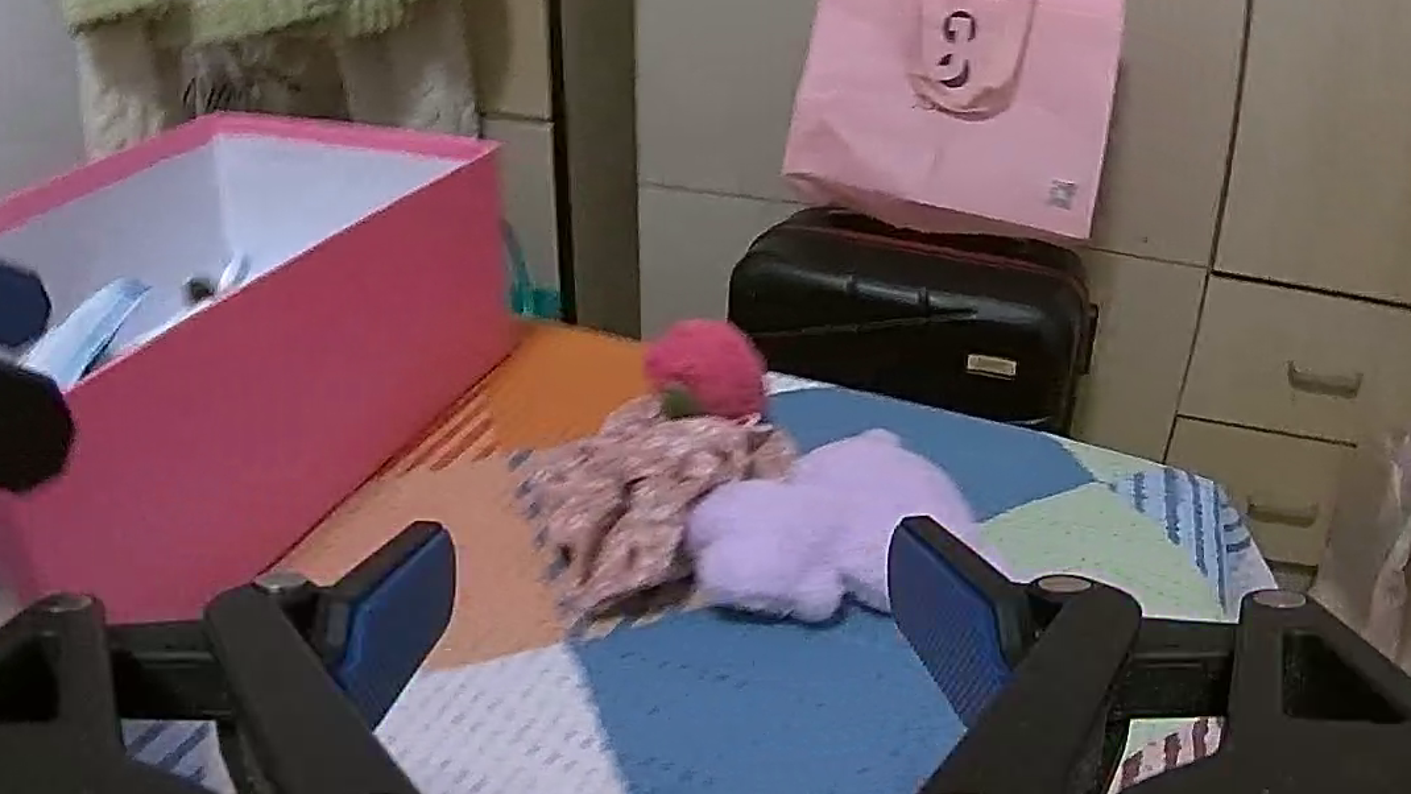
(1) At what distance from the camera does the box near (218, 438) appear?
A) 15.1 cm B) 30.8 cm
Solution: B) 30.8 cm
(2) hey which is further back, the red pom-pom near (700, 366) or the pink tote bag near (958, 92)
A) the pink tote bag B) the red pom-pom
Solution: A) the pink tote bag
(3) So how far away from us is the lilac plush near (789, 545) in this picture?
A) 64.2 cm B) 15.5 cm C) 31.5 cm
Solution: C) 31.5 cm
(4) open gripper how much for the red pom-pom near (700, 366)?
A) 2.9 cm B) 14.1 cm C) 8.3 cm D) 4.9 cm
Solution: D) 4.9 cm
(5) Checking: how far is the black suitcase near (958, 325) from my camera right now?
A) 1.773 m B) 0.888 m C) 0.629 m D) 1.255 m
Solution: B) 0.888 m
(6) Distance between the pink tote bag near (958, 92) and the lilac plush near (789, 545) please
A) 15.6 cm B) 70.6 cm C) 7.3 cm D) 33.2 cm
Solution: B) 70.6 cm
